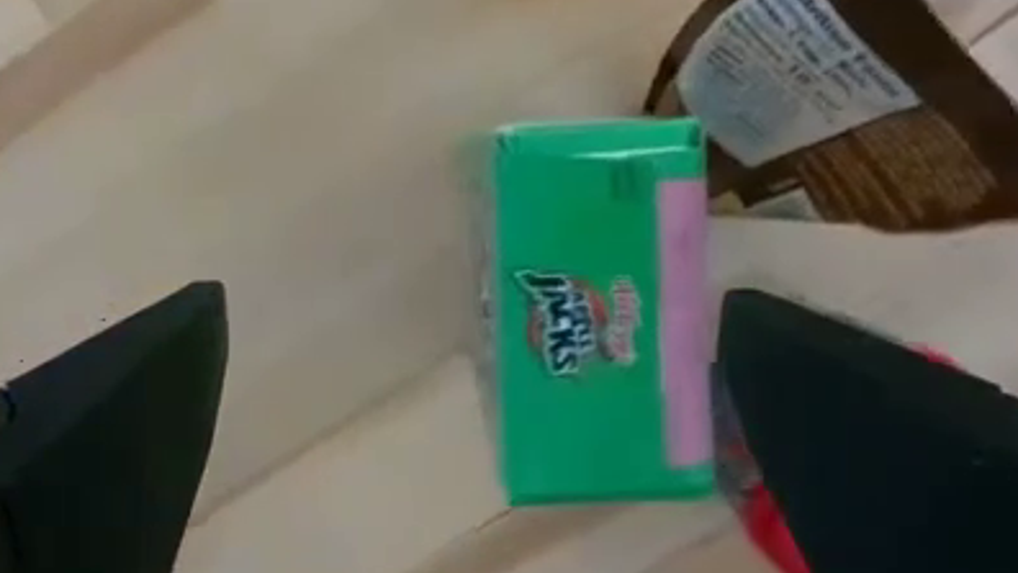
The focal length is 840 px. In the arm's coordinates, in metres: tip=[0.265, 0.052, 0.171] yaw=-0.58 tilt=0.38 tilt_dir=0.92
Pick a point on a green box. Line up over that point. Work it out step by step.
Green box: pixel (597, 314)
Going straight down, the gripper lands at: (418, 246)
Offset right in the picture ≈ 0.027 m
Offset up in the picture ≈ -0.005 m
Picture right, in the arm's axes = (cos(yaw), sin(yaw)) = (cos(-0.58), sin(-0.58)) = (0.836, -0.548)
Picture up, in the arm's axes = (-sin(yaw), cos(yaw)) = (0.548, 0.836)
Move = offset right · picture right + offset up · picture up = 0.027 · (0.836, -0.548) + (-0.005) · (0.548, 0.836) = (0.020, -0.019) m
New position = tip + move = (0.265, 0.052) + (0.020, -0.019) = (0.285, 0.033) m
Distance to move = √(0.020² + (-0.019)²) = 0.028 m
Lined up already (within 0.02 m)? 0.028 ≥ 0.02, so no
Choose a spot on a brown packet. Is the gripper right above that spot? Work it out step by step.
Brown packet: pixel (857, 91)
Going straight down, the gripper lands at: (418, 246)
Offset right in the picture ≈ 0.093 m
Offset up in the picture ≈ 0.041 m
Picture right, in the arm's axes = (cos(yaw), sin(yaw)) = (cos(-0.58), sin(-0.58)) = (0.836, -0.548)
Picture up, in the arm's axes = (-sin(yaw), cos(yaw)) = (0.548, 0.836)
Move = offset right · picture right + offset up · picture up = 0.093 · (0.836, -0.548) + 0.041 · (0.548, 0.836) = (0.100, -0.017) m
New position = tip + move = (0.265, 0.052) + (0.100, -0.017) = (0.365, 0.035) m
Distance to move = √(0.100² + (-0.017)²) = 0.101 m
Lined up (within 0.02 m)? 0.101 ≥ 0.02, so no
